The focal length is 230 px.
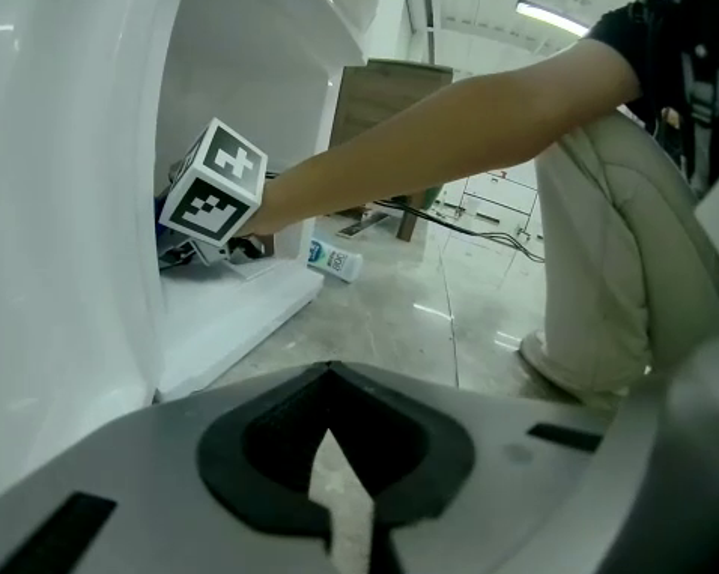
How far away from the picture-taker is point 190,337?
0.197 meters

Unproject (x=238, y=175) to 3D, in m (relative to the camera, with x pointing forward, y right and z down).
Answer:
(0.146, -0.093, -0.087)

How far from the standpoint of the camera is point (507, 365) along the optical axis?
380 millimetres

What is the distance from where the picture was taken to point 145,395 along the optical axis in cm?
11.9

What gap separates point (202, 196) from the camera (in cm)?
13.4

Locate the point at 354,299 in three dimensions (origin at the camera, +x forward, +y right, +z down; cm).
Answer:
(44.6, -1.0, 2.5)

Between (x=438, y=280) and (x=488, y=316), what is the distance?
0.178 m

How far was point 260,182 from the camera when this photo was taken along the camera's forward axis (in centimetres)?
16.8

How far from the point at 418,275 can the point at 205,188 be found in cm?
59.3

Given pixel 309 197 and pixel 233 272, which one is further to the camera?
pixel 233 272

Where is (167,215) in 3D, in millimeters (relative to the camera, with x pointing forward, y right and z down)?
(133, -149, -53)

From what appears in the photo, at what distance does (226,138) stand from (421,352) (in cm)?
37.7

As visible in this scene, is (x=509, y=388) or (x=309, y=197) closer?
(x=309, y=197)

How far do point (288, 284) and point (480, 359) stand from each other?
1.138 feet

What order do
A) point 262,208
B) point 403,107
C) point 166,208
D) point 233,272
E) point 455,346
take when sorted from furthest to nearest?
point 403,107, point 455,346, point 233,272, point 262,208, point 166,208

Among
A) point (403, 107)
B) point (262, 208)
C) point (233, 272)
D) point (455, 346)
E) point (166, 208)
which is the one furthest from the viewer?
point (403, 107)

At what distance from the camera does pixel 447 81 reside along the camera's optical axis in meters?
0.695

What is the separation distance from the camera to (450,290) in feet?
2.011

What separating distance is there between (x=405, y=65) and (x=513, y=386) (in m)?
1.146

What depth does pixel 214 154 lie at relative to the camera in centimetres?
12.7

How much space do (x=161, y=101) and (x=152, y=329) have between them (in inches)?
11.92

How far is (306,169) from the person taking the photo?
0.583ft

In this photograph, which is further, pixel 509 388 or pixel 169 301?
pixel 509 388
